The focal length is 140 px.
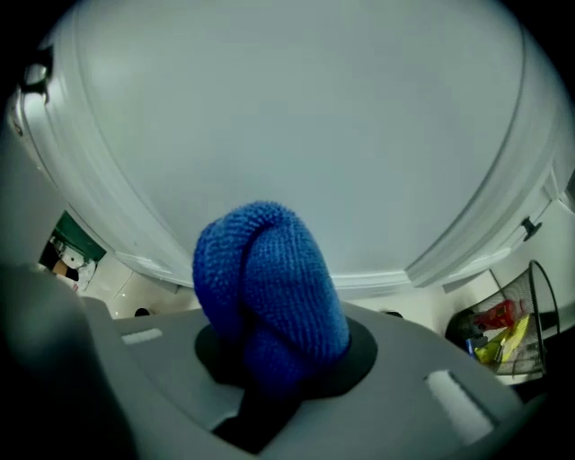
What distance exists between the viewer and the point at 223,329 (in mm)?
48

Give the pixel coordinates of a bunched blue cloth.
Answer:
(269,292)

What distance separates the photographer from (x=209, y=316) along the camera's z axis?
0.047 m

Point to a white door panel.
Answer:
(296, 135)
